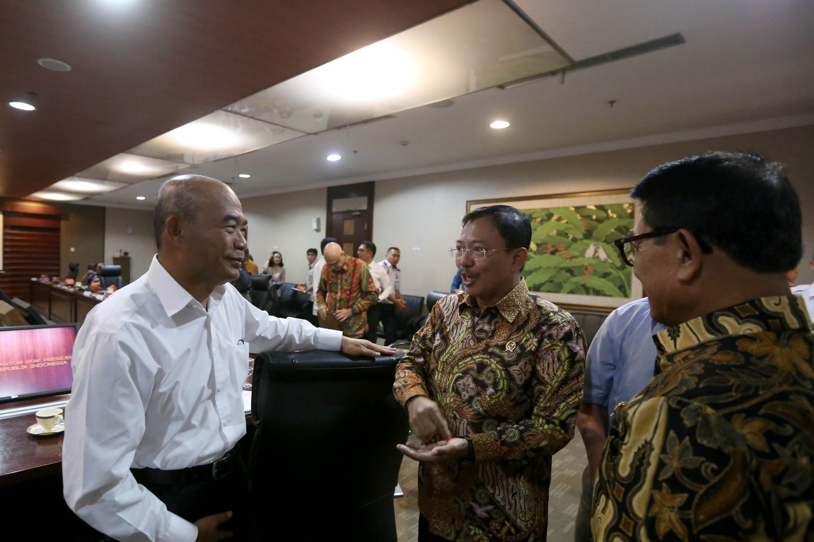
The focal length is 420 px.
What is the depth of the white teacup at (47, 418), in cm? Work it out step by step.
Endpoints: (36, 418), (62, 418)
True size ≈ 8.4 cm
Size in pixels = 62 - 36 = 26 px
Depth = focal length × true size / size in pixels = 420 × 8.4 / 26 = 135.7 cm
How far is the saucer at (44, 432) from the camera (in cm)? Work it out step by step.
Endpoints: (26, 430), (64, 428)
True size ≈ 12.4 cm
Size in pixels = √((64 - 26)² + (430 - 428)²) = 38 px
Depth = focal length × true size / size in pixels = 420 × 12.4 / 38 = 137.1 cm
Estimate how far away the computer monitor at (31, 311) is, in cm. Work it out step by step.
Endpoints: (12, 297), (40, 324)
True size ≈ 21.8 cm
Size in pixels = √((40 - 12)² + (324 - 297)²) = 39 px
Depth = focal length × true size / size in pixels = 420 × 21.8 / 39 = 234.8 cm
